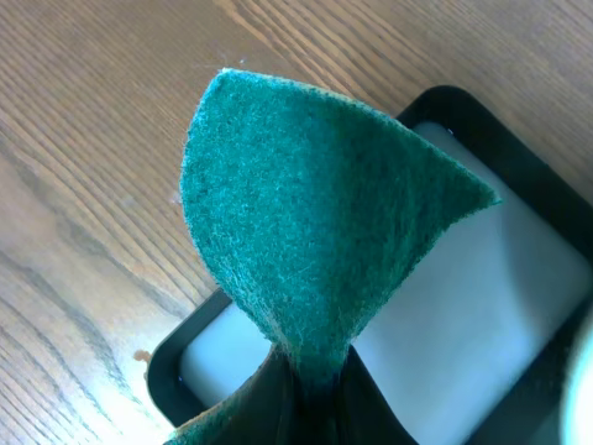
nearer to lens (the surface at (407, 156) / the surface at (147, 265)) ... The surface at (407, 156)
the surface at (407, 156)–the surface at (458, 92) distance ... 24 cm
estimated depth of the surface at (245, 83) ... 8 cm
